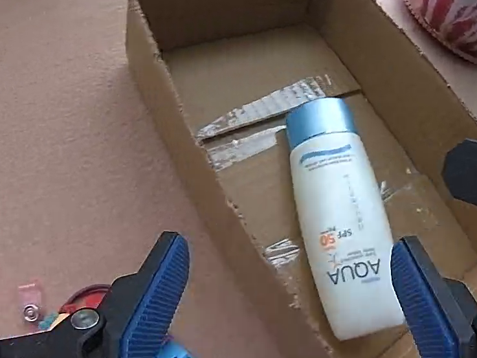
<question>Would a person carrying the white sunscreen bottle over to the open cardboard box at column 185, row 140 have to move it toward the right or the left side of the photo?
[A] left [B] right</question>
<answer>[A]</answer>
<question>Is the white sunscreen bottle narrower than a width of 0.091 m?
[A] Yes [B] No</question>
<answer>[A]</answer>
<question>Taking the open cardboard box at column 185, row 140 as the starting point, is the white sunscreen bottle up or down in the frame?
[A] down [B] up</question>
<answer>[A]</answer>
